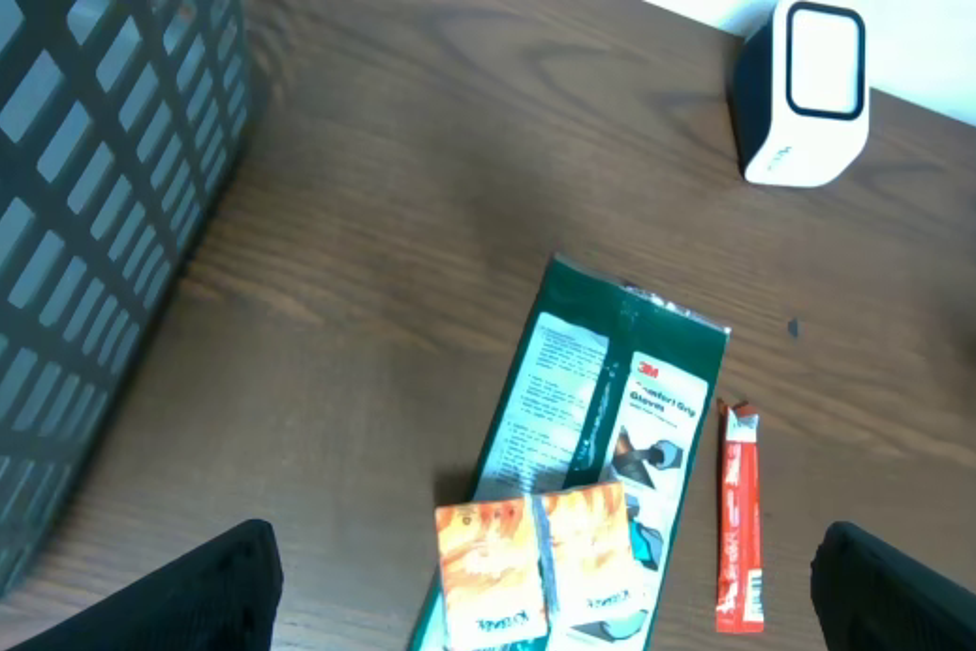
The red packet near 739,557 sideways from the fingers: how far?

5.1 inches right

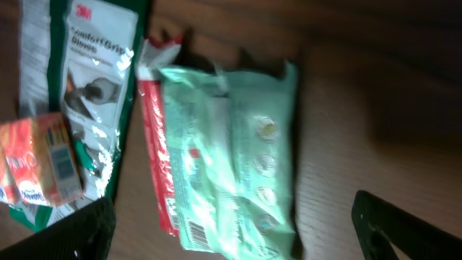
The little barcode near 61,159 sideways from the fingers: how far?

5.4 inches left

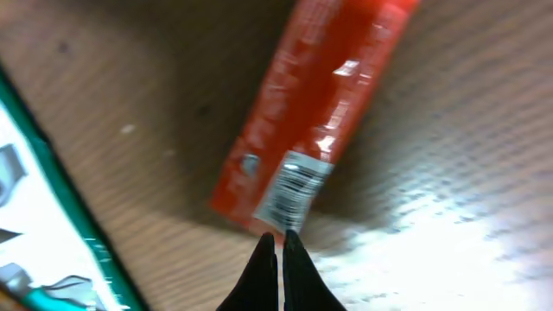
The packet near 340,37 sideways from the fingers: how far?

0.7 inches right

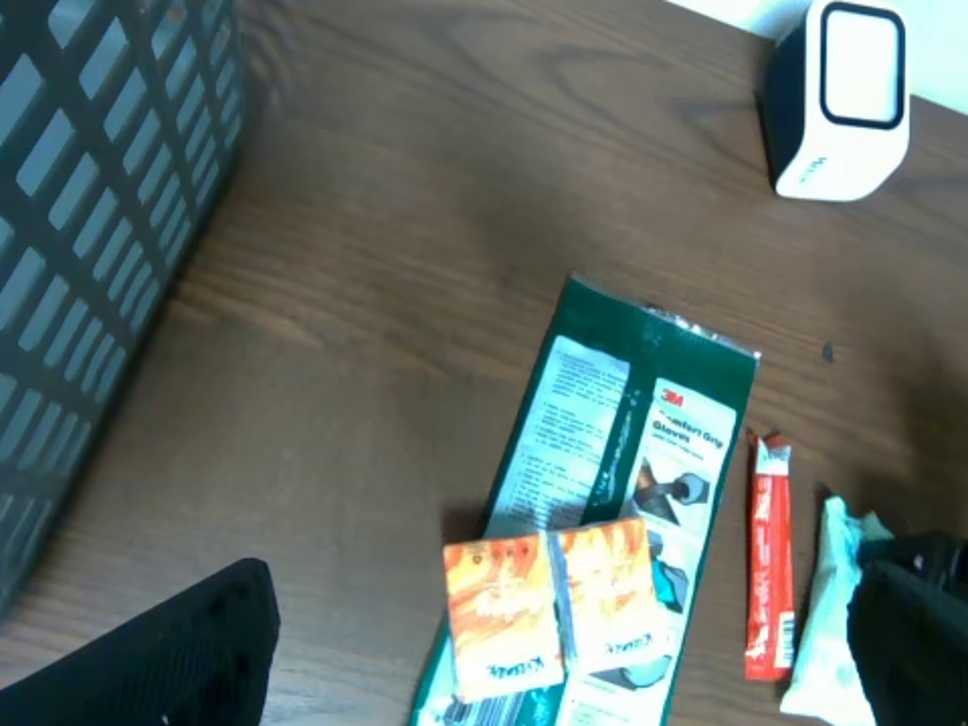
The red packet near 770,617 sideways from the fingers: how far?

5.1 inches right

